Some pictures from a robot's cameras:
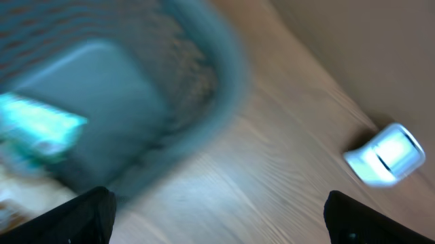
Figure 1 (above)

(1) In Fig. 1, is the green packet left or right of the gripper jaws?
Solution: Left.
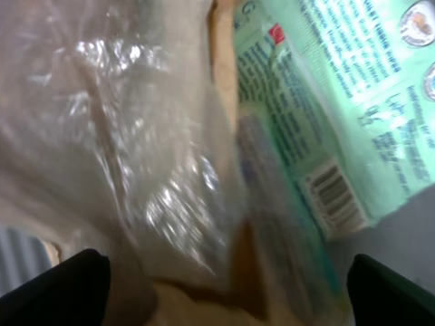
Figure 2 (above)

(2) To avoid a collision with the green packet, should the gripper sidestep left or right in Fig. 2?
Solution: Left.
